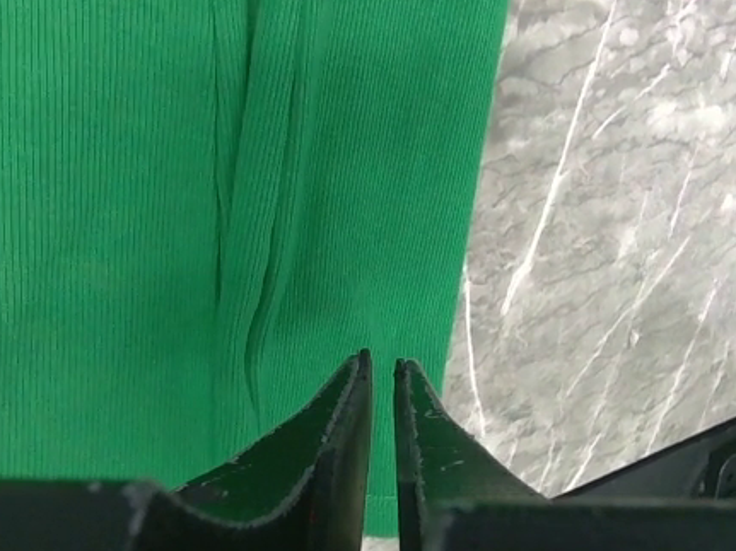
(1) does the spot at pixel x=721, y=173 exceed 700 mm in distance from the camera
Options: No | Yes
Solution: No
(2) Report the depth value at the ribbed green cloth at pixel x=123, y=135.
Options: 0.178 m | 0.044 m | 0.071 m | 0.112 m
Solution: 0.178 m
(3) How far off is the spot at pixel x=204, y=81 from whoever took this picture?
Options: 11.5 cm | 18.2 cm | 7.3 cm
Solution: 18.2 cm
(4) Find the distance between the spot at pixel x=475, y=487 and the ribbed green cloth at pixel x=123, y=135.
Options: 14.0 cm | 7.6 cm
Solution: 14.0 cm
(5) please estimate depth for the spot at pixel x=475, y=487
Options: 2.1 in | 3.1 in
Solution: 3.1 in
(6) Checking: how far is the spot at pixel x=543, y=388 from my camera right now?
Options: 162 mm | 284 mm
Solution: 284 mm
